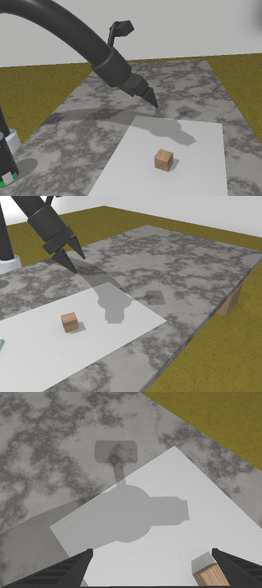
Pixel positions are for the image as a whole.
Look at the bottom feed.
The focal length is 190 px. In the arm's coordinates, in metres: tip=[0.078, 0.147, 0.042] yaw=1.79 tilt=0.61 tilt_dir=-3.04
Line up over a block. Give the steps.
Block: pixel (211, 576)
Spot straight below the gripper: (140, 564)
Offset right in the image: about 0.094 m
Offset up in the image: about -0.018 m
Image right, in the arm's axes = (cos(yaw), sin(yaw)) = (cos(1.79), sin(1.79)) = (-0.217, 0.976)
Image up, in the arm's axes = (-sin(yaw), cos(yaw)) = (-0.976, -0.217)
Move = offset right * image right + offset up * image up = 0.094 * (-0.217, 0.976) + (-0.018) * (-0.976, -0.217) = (-0.003, 0.096) m
New position = tip + move = (0.078, 0.147) + (-0.003, 0.096) = (0.075, 0.243) m
Length of the move = sqrt((-0.003)^2 + 0.096^2) = 0.096 m
Lined up before moving (within 0.02 m)? 0.096 >= 0.02, so no
